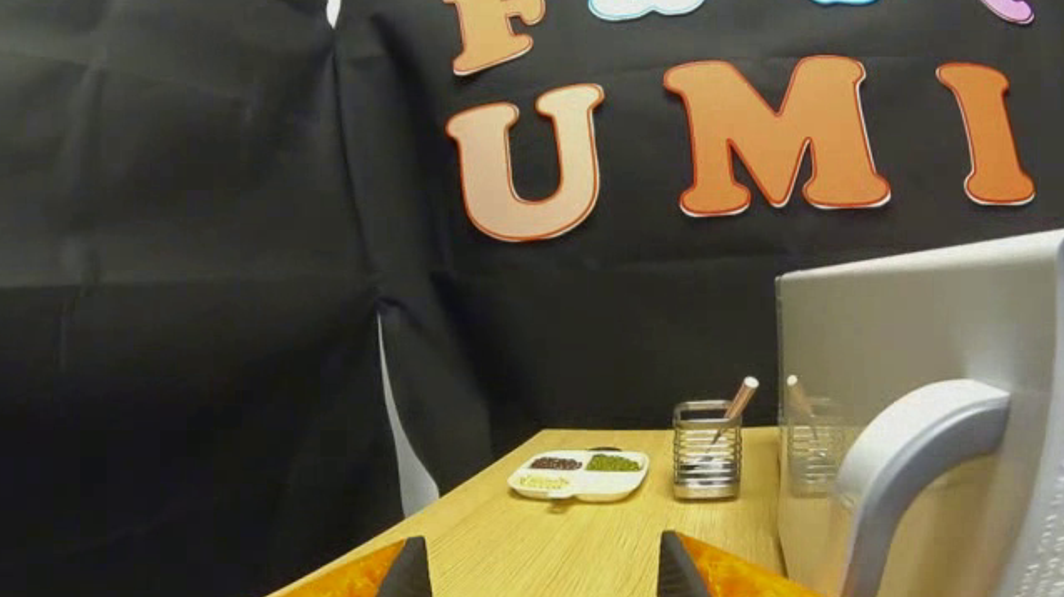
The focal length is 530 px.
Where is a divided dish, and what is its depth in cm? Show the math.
Location: (581, 474)
Edge pixels: (511, 476), (646, 476)
Size in pixels = 646 - 511 = 135 px
Actual size ≈ 16.8 cm
Depth = focal length * actual size / size in pixels = 530 * 16.8 / 135 = 66.0 cm
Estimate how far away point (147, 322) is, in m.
0.591
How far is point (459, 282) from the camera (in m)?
1.055
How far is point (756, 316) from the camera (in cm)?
84.8
